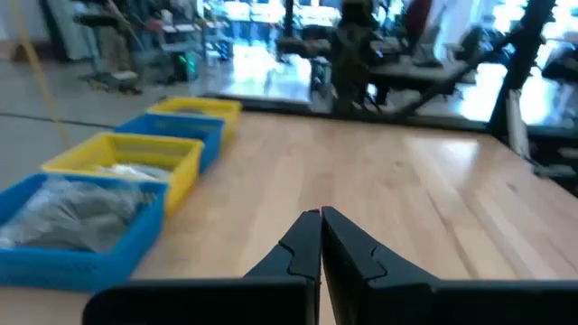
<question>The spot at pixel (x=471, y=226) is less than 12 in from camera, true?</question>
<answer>No</answer>
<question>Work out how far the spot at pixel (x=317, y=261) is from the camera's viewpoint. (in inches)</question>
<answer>2.6 in</answer>
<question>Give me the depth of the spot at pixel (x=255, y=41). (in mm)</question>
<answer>4095 mm</answer>
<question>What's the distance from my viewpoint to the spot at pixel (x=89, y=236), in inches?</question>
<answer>11.2 in</answer>
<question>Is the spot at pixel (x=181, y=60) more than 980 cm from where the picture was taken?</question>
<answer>No</answer>
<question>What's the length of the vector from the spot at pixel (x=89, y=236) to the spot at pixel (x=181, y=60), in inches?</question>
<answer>172.9 in</answer>
